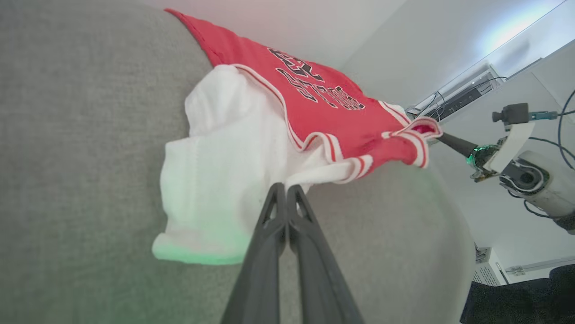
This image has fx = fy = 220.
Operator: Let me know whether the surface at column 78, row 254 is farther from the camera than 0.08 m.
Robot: Yes
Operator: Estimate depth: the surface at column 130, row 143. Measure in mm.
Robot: Approximately 154 mm
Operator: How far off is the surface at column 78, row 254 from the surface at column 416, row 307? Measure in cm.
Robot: Approximately 29.6 cm
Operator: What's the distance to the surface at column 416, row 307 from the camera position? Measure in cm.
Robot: Approximately 23.1 cm
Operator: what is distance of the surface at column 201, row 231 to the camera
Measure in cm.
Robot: Approximately 12.3 cm
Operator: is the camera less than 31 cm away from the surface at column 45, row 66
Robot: Yes
